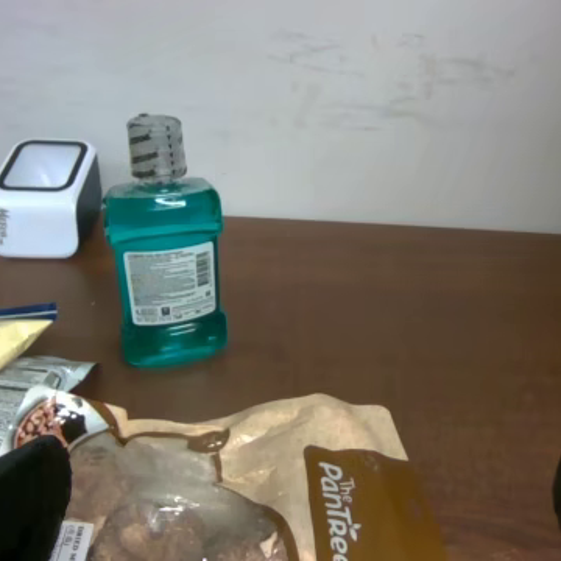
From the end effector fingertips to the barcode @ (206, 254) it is 265mm.
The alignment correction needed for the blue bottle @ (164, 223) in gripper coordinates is 94mm left and 30mm down.
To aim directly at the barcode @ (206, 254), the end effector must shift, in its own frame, down.
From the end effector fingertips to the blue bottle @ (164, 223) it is 252mm.
